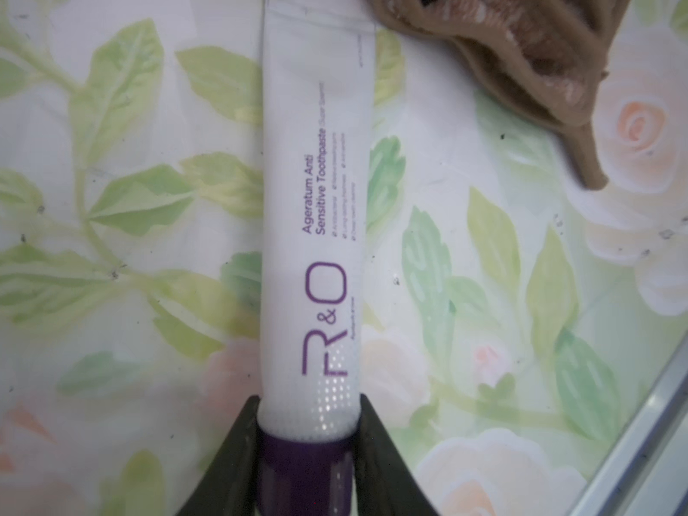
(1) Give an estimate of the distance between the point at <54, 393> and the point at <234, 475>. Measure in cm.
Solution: Around 7.5 cm
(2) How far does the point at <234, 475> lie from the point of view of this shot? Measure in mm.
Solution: Around 63 mm
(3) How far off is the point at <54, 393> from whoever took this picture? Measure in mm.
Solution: Around 86 mm
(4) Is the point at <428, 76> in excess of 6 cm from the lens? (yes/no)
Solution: Yes
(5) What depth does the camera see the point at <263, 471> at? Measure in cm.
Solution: Around 7.5 cm
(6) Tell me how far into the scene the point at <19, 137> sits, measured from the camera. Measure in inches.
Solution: Around 3.5 in
